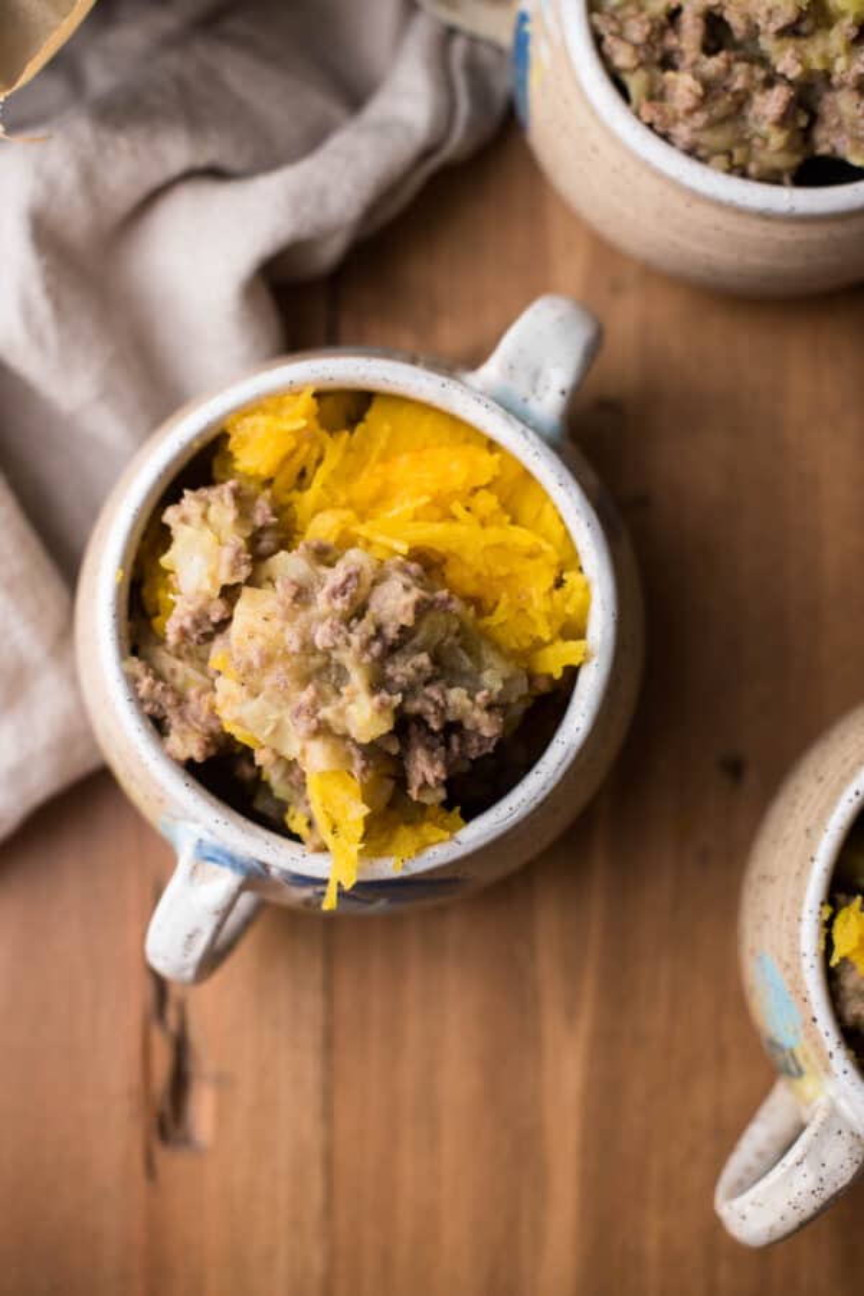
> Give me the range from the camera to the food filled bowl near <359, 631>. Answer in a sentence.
It's 0.449 m away.
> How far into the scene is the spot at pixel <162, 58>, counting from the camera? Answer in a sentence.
The camera is 0.562 m from the spot at pixel <162, 58>.
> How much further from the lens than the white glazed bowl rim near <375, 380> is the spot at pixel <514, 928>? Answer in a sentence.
That's about 0.090 m.
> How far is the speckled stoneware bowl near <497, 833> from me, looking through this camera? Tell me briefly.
0.473 m from the camera.
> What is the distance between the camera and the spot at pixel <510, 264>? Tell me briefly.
Maybe 0.578 m.
